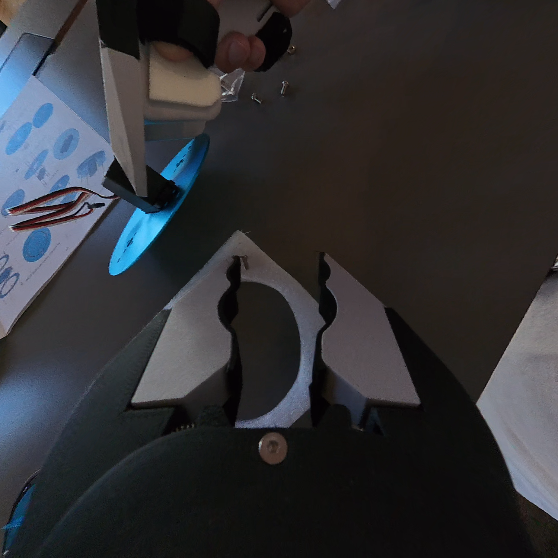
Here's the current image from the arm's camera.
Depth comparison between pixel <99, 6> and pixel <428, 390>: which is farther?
Probably pixel <99, 6>.
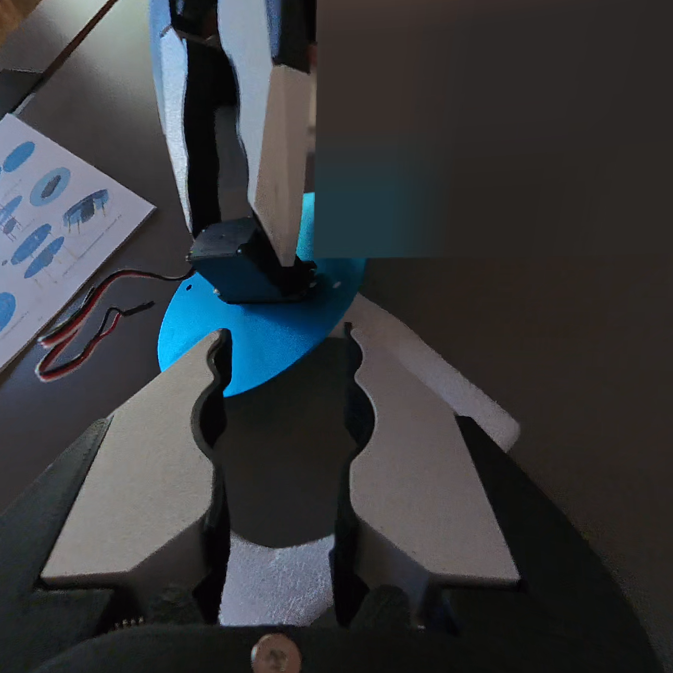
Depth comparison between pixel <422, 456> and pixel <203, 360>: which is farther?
Probably pixel <203, 360>.
